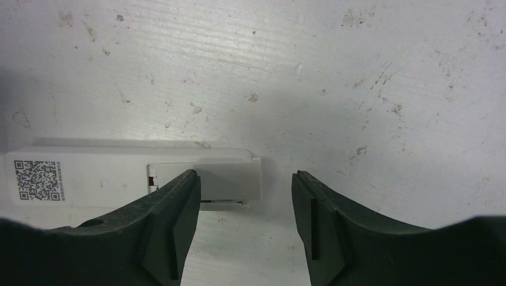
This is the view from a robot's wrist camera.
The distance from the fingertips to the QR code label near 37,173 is 5 inches.
